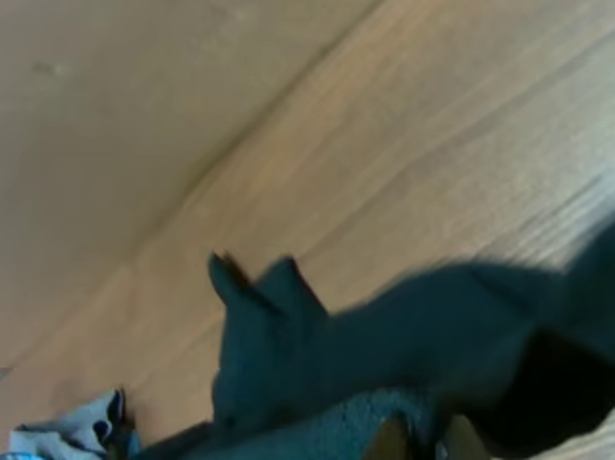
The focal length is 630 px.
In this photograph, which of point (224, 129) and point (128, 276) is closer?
point (224, 129)

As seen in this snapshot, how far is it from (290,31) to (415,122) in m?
0.146

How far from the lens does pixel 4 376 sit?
116.8 cm

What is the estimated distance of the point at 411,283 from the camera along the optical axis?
0.541 metres

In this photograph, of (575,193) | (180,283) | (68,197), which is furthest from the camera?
(180,283)

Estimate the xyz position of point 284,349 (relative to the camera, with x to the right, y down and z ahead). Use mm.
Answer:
(-20, 119, 640)

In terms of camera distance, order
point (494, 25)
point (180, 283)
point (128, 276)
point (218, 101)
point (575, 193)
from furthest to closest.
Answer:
point (128, 276), point (180, 283), point (218, 101), point (494, 25), point (575, 193)

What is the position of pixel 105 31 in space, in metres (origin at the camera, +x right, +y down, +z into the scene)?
(-0.153, -0.154, 0.516)

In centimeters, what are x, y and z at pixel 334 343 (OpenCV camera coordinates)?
(2.7, 10.6, 59.1)

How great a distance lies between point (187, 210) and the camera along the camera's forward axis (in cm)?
79.4

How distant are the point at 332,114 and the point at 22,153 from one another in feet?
0.928

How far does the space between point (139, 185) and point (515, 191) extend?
440 millimetres

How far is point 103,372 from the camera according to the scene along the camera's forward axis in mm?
928

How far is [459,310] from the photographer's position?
49.0 cm

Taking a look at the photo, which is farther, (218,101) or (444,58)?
(218,101)

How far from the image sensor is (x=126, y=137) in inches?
25.64

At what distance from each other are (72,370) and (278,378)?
1.559 feet

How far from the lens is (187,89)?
613mm

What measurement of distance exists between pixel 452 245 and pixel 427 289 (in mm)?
44

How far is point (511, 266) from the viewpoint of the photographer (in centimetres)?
47.2

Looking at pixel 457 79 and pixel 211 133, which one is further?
pixel 211 133

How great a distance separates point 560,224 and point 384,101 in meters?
0.209

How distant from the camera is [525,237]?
1.522 ft
